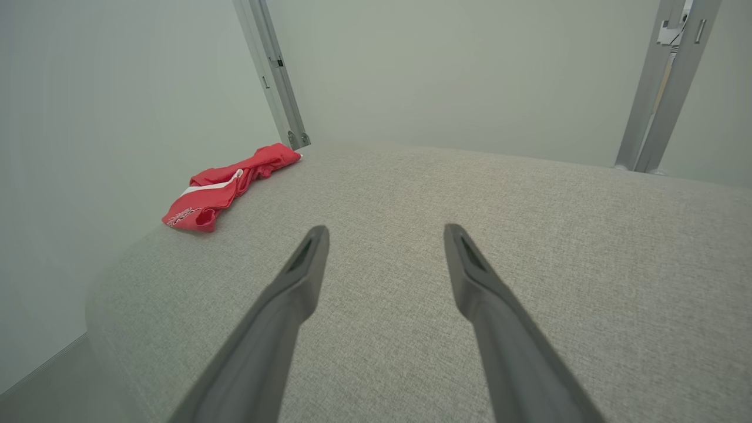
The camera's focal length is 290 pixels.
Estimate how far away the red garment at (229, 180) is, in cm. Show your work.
Real span ≈ 20.5 cm
Edges: (174, 227), (273, 144)
Span in pixels = sqrt((273 - 174)^2 + (227 - 144)^2) = 129 px
Depth = focal length * real span / span in pixels = 290 * 20.5 / 129 = 46.1 cm
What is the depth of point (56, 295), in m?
0.596
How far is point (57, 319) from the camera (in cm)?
60.4
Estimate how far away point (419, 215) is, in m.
0.320
